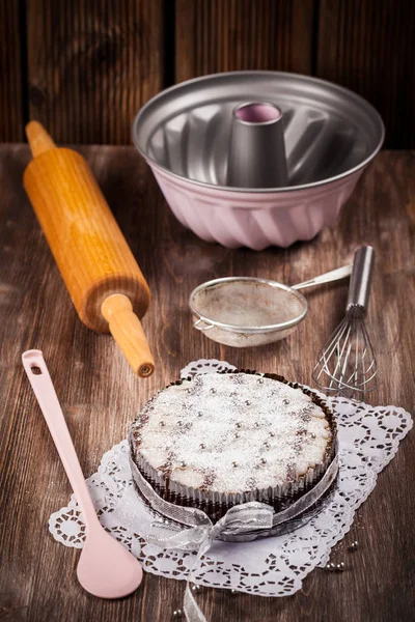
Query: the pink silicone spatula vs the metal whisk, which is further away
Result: the metal whisk
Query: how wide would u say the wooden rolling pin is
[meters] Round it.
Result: 0.06m
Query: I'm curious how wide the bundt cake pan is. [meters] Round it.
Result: 0.24m
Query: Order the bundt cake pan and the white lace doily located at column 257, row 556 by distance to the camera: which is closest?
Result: the white lace doily
